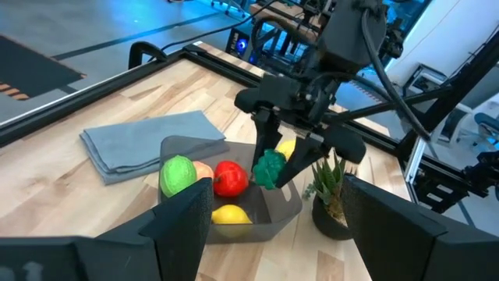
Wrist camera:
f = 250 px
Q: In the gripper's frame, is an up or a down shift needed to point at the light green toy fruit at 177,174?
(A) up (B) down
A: B
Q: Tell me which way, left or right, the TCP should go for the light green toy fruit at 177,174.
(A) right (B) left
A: B
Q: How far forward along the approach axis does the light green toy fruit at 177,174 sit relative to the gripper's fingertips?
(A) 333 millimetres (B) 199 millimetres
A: B
